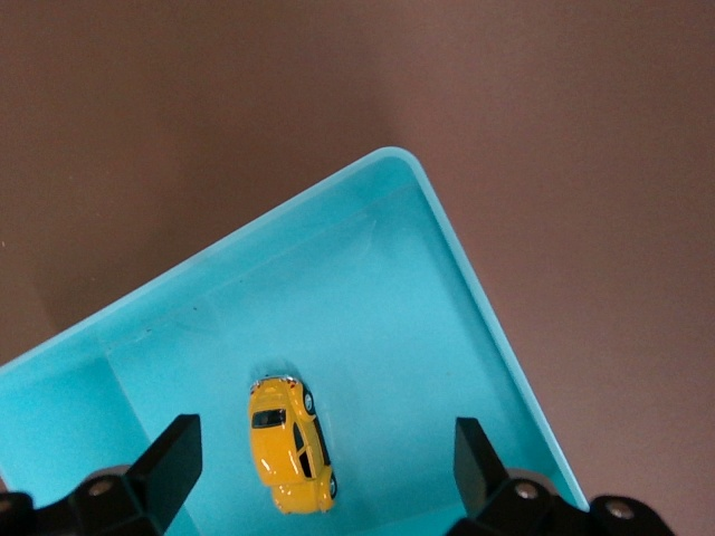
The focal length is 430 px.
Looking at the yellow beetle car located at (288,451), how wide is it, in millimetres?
51 millimetres

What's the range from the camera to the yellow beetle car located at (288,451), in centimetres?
29.8 centimetres

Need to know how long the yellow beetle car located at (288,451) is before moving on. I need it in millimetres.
103 millimetres

